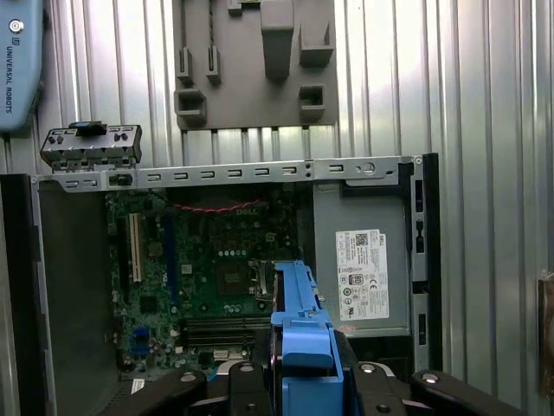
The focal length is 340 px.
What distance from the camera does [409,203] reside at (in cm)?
28.2

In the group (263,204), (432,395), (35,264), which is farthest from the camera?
(263,204)

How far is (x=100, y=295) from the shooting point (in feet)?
1.354

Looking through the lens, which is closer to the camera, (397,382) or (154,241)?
(397,382)

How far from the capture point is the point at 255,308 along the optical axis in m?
0.439

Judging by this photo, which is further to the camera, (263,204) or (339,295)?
(263,204)

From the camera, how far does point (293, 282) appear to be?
0.200 m

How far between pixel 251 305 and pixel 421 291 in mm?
224

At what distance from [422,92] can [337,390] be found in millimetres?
426

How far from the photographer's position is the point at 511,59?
43.7 cm

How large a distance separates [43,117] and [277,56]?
321 mm

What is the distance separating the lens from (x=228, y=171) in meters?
0.275

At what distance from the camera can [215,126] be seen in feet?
1.440

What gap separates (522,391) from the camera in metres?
0.454

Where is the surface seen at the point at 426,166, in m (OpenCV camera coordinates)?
(0.121, -0.037, 0.276)

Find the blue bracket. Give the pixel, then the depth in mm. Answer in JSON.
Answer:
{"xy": [303, 342], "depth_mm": 120}

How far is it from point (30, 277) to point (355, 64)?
0.423m

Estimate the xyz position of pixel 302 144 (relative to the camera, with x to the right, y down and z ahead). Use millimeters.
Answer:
(33, -88, 444)
